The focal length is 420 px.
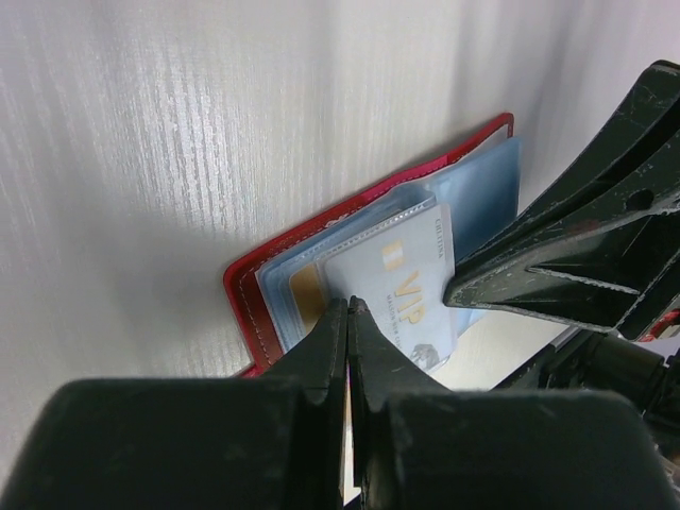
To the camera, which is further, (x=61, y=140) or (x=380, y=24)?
(x=380, y=24)

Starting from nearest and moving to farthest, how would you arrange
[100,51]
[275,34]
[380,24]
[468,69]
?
[100,51] < [275,34] < [380,24] < [468,69]

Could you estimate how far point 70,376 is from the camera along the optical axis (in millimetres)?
106

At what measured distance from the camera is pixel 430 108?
0.531 feet

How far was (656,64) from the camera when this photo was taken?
0.542ft

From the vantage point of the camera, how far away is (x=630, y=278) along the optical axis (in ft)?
0.577

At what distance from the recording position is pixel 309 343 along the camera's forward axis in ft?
0.329

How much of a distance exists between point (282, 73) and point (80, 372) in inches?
3.82

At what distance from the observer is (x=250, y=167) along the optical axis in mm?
120

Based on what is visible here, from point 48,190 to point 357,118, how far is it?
0.298 ft

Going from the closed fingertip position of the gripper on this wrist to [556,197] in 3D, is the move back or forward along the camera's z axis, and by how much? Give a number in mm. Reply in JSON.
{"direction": "forward", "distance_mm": 22}

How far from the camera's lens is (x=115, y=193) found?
99 mm

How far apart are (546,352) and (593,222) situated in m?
0.247

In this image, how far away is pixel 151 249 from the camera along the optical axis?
10.9 cm

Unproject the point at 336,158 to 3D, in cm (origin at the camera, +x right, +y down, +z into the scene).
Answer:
(-0.3, -3.3, 13.9)

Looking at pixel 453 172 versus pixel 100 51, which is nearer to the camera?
pixel 100 51

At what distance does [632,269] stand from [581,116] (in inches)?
4.90

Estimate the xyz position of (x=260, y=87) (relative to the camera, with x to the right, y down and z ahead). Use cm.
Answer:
(-2.3, -4.6, 11.4)

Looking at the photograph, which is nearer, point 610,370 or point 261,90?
point 261,90

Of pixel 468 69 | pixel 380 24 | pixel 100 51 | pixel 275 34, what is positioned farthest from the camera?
pixel 468 69

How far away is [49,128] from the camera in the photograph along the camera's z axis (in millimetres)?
86

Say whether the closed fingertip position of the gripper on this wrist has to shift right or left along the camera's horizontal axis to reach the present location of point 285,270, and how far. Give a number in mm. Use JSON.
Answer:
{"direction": "left", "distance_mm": 20}

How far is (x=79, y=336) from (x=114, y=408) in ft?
0.286

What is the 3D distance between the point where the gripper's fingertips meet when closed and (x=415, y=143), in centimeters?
7.0

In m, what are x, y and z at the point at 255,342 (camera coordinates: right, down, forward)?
(-0.030, 0.029, 0.139)

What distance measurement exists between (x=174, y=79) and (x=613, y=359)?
0.446 meters

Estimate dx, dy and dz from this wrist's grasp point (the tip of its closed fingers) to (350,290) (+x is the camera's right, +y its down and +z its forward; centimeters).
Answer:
(0.1, -0.6, 0.3)
